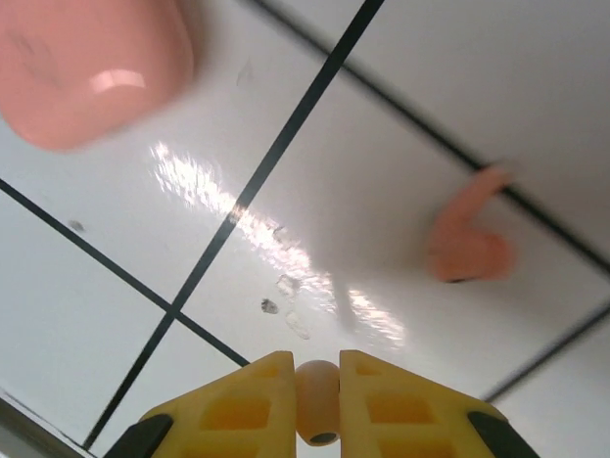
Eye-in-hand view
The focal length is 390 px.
what is distance of the white tiled worktop at (387, 119) to the camera
(in millimeters) Roughly is fine. Number only. Answer: 101
Nearer to camera: the spot at pixel (163, 338), or the small pale pink earbud at (318, 398)? Answer: small pale pink earbud at (318, 398)
Estimate the camera's range to the larger salmon-pink rounded block at (88, 61). (in millimeters) Roughly is fine. Number only. Answer: 98
